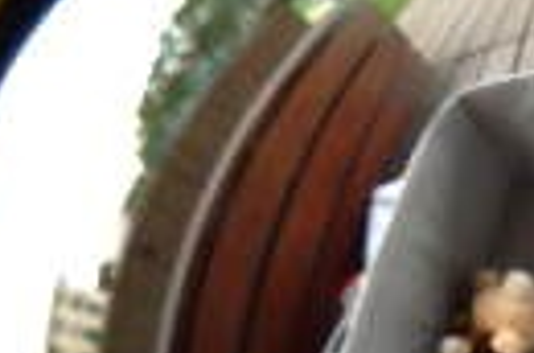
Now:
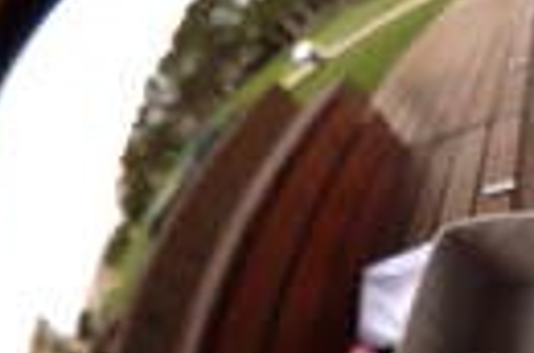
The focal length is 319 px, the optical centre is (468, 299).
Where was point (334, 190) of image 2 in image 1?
[344, 108]
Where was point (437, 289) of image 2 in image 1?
[441, 178]
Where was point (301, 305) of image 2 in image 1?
[303, 231]
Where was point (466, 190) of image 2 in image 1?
hidden
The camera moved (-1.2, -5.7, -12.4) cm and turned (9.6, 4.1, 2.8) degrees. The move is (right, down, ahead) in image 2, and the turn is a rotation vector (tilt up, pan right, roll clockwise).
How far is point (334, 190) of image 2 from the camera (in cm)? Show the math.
In image 1: (344, 108)
Lens distortion: too large to triangulate
Estimated depth ≈ 117.5 cm
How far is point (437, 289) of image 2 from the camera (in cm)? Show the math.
In image 1: (441, 178)
Lens distortion: too large to triangulate
Estimated depth ≈ 44.9 cm
